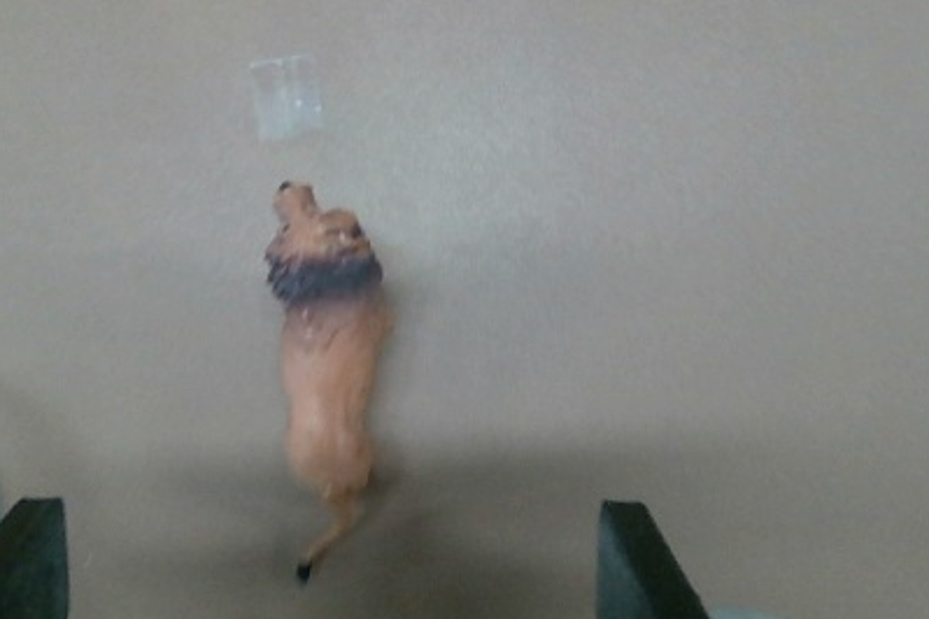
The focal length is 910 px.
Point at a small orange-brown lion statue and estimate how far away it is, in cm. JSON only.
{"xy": [324, 268], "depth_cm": 28.6}
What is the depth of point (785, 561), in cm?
29.9
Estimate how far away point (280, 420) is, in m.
0.31
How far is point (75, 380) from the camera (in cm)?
31.9
